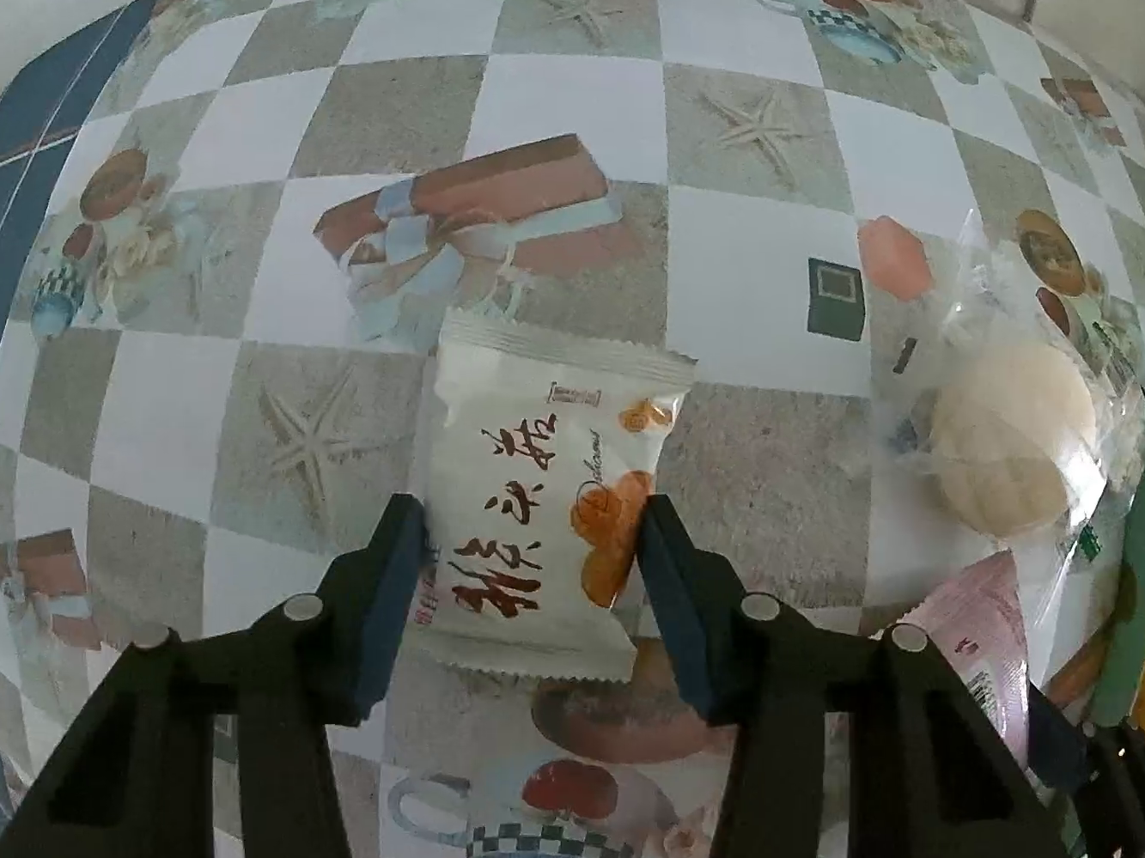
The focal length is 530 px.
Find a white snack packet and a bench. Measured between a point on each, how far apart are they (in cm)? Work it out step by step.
White snack packet: at (545, 496), depth ≈ 11.6 cm
Bench: at (442, 93), depth ≈ 17.3 cm
Gap in the image plane ≈ 13.5 cm
Depth gap = 17.3 - 11.6 = 5.7 cm
Total distance = sqrt(gap in the image plane^2 + depth gap^2) = sqrt(13.5^2 + 5.7^2) = 14.7 cm
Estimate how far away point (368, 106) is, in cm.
17.5
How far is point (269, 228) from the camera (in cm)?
16.5
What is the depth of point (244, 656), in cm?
6.3
